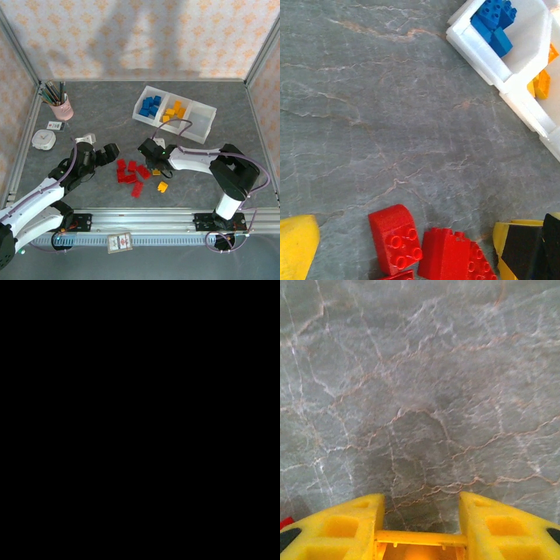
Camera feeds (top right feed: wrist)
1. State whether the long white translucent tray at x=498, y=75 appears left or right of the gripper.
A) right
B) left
A
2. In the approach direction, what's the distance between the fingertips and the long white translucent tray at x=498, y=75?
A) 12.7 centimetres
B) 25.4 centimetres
B
